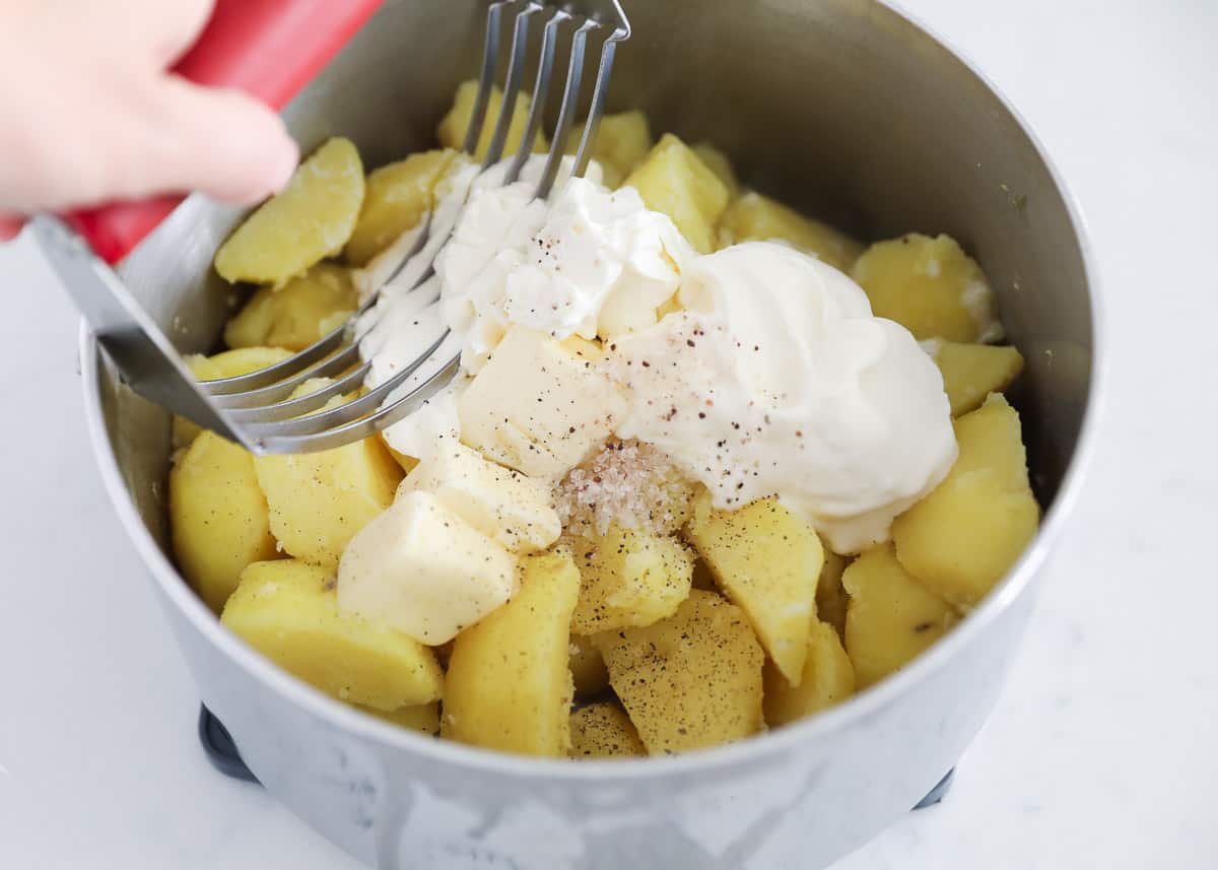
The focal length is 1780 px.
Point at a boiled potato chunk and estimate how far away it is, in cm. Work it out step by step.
Location: (328, 638)
Endpoints: (238, 586), (437, 698)
Span in the image = sqrt((437 - 238)^2 + (698 - 586)^2) = 228 px
True span ≈ 4.6 cm
Distance = focal length * true span / span in the image = 1780 * 4.6 / 228 = 35.9 cm
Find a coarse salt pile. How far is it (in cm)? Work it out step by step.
Location: (623, 491)
Endpoints: (554, 497), (692, 485)
Span in the image = sqrt((692 - 554)^2 + (497 - 485)^2) = 139 px
True span ≈ 3.0 cm
Distance = focal length * true span / span in the image = 1780 * 3.0 / 139 = 38.4 cm
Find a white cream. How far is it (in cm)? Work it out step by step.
Location: (788, 394)
Endpoints: (659, 323), (942, 476)
Span in the image = sqrt((942 - 659)^2 + (476 - 323)^2) = 322 px
True span ≈ 7.0 cm
Distance = focal length * true span / span in the image = 1780 * 7.0 / 322 = 38.7 cm
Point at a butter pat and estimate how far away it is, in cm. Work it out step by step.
Location: (424, 571)
Endpoints: (339, 563), (516, 579)
Span in the image = sqrt((516 - 339)^2 + (579 - 563)^2) = 178 px
True span ≈ 3.5 cm
Distance = focal length * true span / span in the image = 1780 * 3.5 / 178 = 35.0 cm
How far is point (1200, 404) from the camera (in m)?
0.453
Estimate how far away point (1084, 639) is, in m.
0.420
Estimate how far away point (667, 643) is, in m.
0.381
